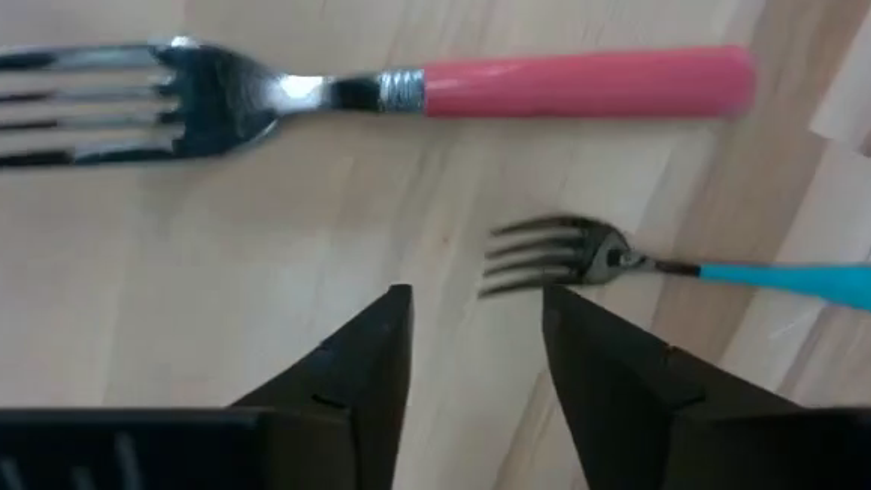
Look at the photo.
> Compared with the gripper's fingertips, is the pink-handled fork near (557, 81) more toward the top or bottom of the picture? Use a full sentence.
The pink-handled fork near (557, 81) is closer to the top edge than the gripper's fingertips.
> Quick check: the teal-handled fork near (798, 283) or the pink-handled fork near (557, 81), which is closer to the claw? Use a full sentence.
The fingertips lie closer to one of the teal-handled fork near (798, 283) and the pink-handled fork near (557, 81): the pink-handled fork.
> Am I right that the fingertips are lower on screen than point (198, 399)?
No.
